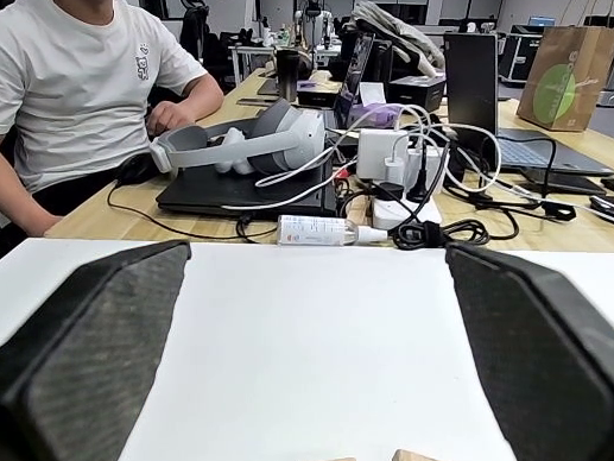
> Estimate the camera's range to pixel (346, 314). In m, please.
0.35 meters.
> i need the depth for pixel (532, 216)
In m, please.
0.56 meters.
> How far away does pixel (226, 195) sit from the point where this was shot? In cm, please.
55 centimeters.
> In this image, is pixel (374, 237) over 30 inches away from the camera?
Nope.
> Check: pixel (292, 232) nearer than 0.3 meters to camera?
Nope.
